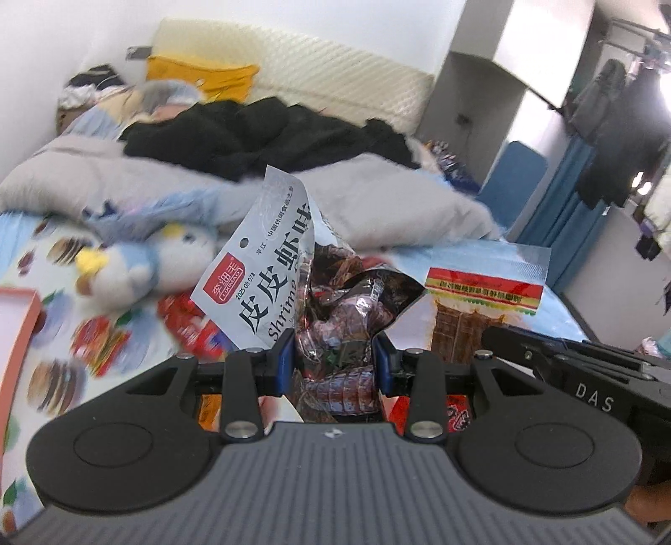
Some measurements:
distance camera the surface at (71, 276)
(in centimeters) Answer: Its depth is about 43.3 centimeters.
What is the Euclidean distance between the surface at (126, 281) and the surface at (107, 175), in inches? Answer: About 14.3 inches, straight-line.
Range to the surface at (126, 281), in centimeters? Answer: 39.2 centimeters from the camera.
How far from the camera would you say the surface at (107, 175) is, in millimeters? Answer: Approximately 568 millimeters.
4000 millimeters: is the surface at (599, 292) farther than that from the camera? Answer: No.
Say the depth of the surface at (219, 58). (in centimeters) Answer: Estimated at 145.4 centimeters.
